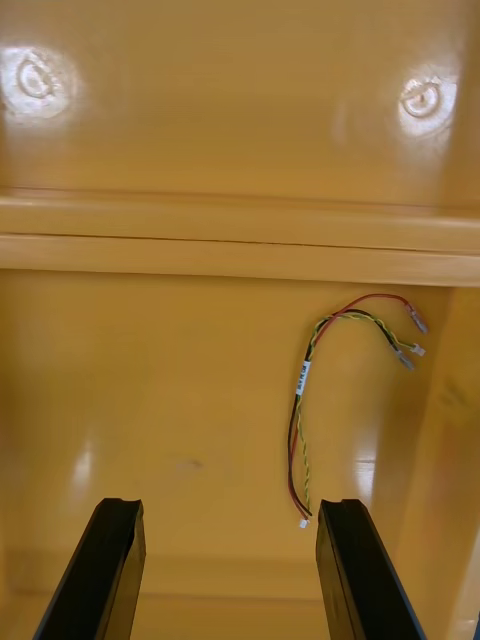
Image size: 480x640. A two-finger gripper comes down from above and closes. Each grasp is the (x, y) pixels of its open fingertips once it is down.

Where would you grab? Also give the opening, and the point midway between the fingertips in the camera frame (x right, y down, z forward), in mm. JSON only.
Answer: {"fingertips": [[280, 376], [320, 380]], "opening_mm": 27, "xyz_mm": [45, 38, 256]}

